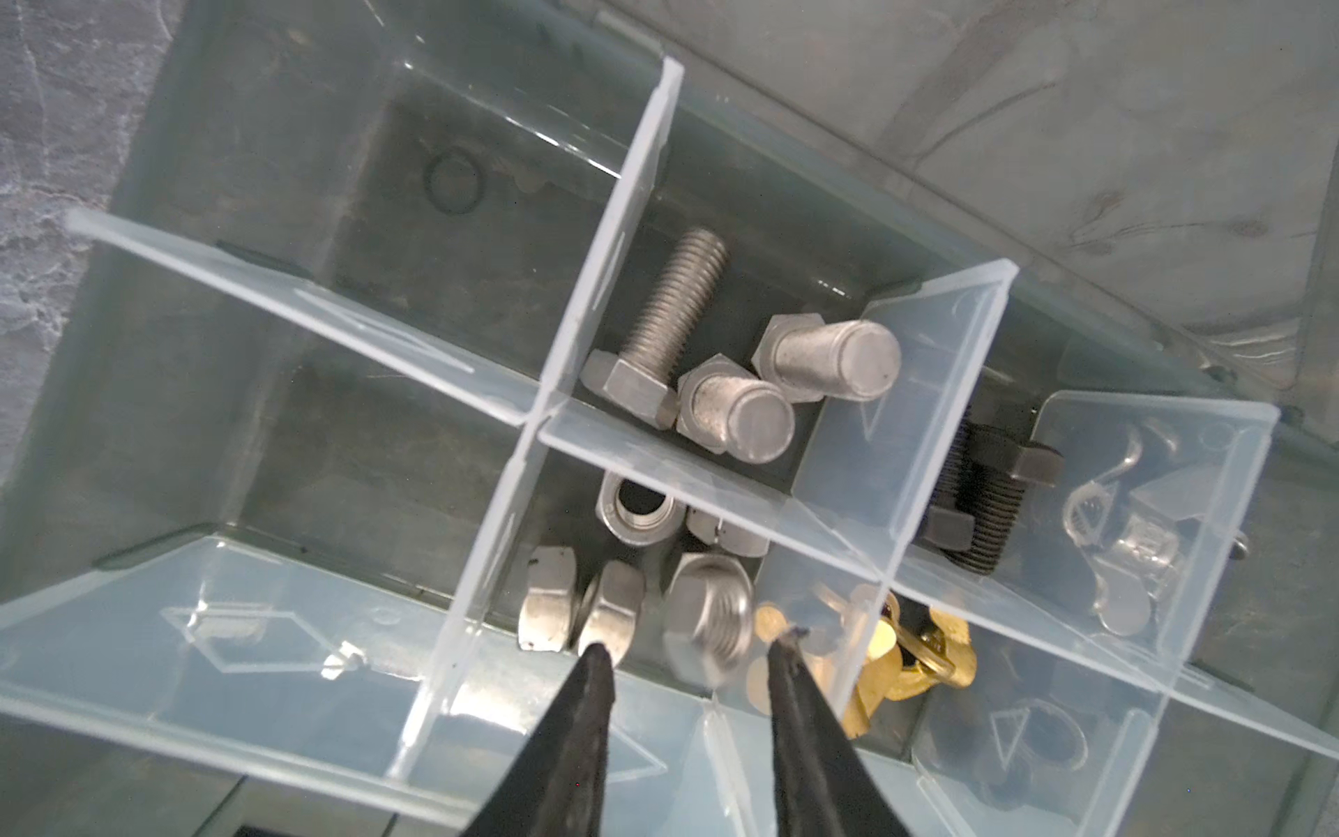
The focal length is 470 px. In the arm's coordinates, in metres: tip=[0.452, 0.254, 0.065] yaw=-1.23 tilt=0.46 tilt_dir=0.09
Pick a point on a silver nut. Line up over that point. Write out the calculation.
Silver nut: at (639, 527)
Where the gripper would land: (663, 585)
Gap right in the image ≈ -0.007 m
Gap up in the image ≈ 0.017 m
Image right, in the arm's axes = (cos(yaw), sin(yaw)) = (cos(-1.23), sin(-1.23)) = (0.334, -0.942)
Image up, in the arm's axes = (-sin(yaw), cos(yaw)) = (0.942, 0.334)
Move = gap right × image right + gap up × image up = -0.007 × (0.334, -0.942) + 0.017 × (0.942, 0.334) = (0.014, 0.012) m
New position = tip + move = (0.452, 0.254) + (0.014, 0.012) = (0.466, 0.266) m
Distance to move = √(0.014² + 0.012²) = 0.018 m
Lined up before the move (within 0.02 m)? 0.018 < 0.02, so yes
